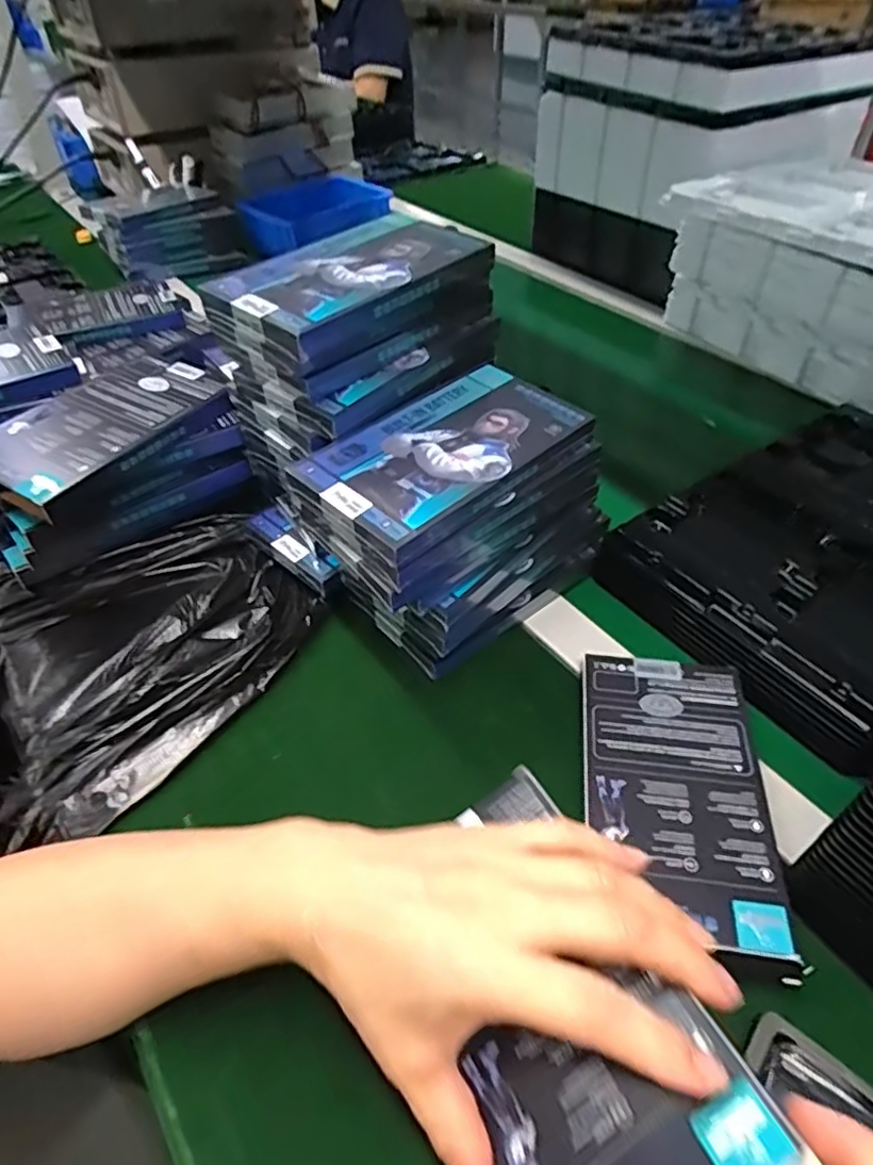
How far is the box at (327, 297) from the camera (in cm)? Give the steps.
Edge pixels: (225, 340), (490, 243)
Actual size ≈ 18.0 cm
Size in the image = sqrt((490 - 225)^2 + (340 - 243)^2) = 282 px
Focal length ≈ 670 px
Depth = focal length * actual size / size in the image = 670 * 18.0 / 282 = 42.8 cm
